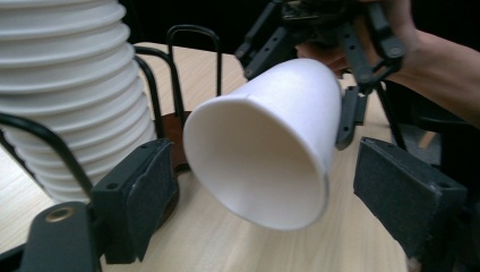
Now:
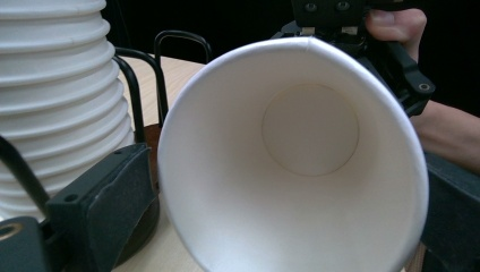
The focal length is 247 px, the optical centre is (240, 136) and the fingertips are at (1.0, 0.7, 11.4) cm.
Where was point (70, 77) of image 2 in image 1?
[100, 79]
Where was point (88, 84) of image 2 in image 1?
[114, 84]
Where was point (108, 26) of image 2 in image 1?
[128, 31]
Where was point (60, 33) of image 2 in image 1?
[91, 43]
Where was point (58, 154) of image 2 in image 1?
[94, 144]
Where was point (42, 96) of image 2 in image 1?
[79, 97]
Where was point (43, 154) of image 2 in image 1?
[83, 144]
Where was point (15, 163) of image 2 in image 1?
[64, 153]
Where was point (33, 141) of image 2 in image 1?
[74, 134]
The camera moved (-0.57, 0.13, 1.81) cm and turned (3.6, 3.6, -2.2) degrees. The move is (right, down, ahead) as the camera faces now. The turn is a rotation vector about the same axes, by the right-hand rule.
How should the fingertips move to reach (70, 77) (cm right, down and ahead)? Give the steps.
Same point in image 1: (100, 79)
Lens distortion: small
Without the rotation = (100, 79) rotated by (-3.6, -3.6, 2.2) degrees = (83, 88)
Disparity in x = 83 - 70 = 13 px
Pixels from centre = 83 - 240 = -157 px
Depth = (focal length * move right - pixels from centre * move ahead) / disparity = (247 * (-0.57) - (-157) * 1.81) / 13 = (-140.79 - (-284.17)) / 13 = 143.38 / 13 = 11.0 cm
Right of the camera = (x - centre x) * depth / focal length = (70 - 240) * 11.0 / 247 = -7.6 cm
Down from the camera = (y - centre y) * depth / focal length = (77 - 136) * 11.0 / 247 = -2.6 cm
From the fingertips = (right, down, depth) - fingertips = (-7.6, -2.6, 11.0) - (1.0, 0.7, 11.4) = (-8.6, -3.3, -0.4) cm
If I closed now, would that point be between the fingertips? no
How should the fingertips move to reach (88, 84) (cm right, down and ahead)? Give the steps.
Same point in image 1: (114, 84)
Lens distortion: small
Without the rotation = (114, 84) rotated by (-3.6, -3.6, 2.2) degrees = (97, 93)
Disparity in x = 97 - 88 = 9 px, too small to triangulate
Depth by eye: about 12.3 cm
Right of the camera = (x - centre x) * depth / focal length = (88 - 240) * 12.3 / 247 = -7.6 cm
Down from the camera = (y - centre y) * depth / focal length = (84 - 136) * 12.3 / 247 = -2.6 cm
From the fingertips = (right, down, depth) - fingertips = (-7.6, -2.6, 12.3) - (1.0, 0.7, 11.4) = (-8.6, -3.3, 0.9) cm
If I closed now, would that point be between the fingertips? no
